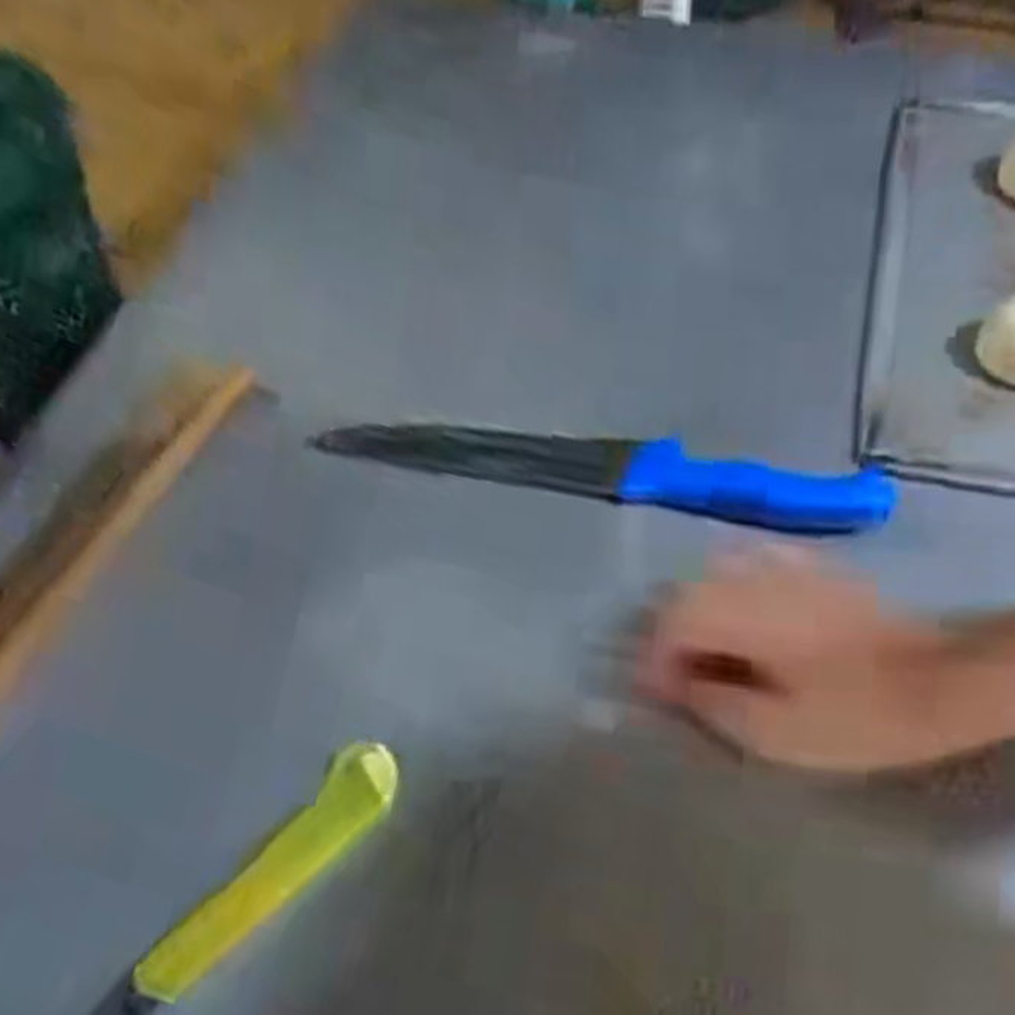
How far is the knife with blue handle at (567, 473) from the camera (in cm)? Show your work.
Edges: (319, 432), (891, 515)
Real size ~ 30.8 cm
Size in pixels = sqrt((891 - 319)**2 + (515 - 432)**2) = 578 px
Focal length ~ 1120 px
Depth = focal length * real size / size in pixels = 1120 * 30.8 / 578 = 59.7 cm
